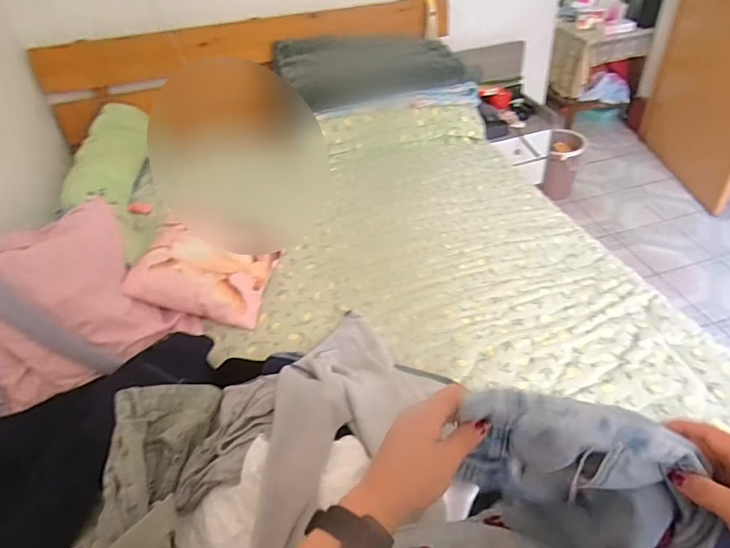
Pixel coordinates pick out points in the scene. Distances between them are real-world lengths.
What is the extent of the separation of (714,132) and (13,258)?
262.5cm

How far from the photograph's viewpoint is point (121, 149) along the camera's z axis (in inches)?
66.80

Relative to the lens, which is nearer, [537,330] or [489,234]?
[537,330]

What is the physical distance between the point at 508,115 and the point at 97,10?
1.629 meters

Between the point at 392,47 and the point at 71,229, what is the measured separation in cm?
119.5

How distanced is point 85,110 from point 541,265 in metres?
1.579

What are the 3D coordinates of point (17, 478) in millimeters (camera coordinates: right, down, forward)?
(-553, 328, 820)

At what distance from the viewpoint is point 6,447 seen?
852 mm

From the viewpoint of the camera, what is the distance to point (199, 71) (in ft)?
5.754

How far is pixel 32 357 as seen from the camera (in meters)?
0.944

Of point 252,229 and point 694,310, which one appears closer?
point 252,229

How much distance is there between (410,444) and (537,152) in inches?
74.83

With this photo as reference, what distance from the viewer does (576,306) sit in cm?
110.0

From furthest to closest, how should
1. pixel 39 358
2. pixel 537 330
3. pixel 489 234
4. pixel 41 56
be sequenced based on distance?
pixel 41 56
pixel 489 234
pixel 537 330
pixel 39 358

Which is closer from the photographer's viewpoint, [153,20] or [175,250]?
[175,250]

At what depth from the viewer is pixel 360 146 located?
5.566 ft

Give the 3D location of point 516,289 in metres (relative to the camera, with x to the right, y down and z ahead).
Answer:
(0.372, 0.039, 1.175)

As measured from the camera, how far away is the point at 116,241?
43.62 inches

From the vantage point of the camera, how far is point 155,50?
1.707m

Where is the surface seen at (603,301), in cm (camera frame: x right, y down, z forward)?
(56.4, 6.5, 112.1)

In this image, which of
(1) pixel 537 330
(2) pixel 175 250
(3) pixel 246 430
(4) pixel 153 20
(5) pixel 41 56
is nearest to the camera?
(3) pixel 246 430

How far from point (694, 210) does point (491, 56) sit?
1175 mm

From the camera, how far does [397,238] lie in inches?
52.92
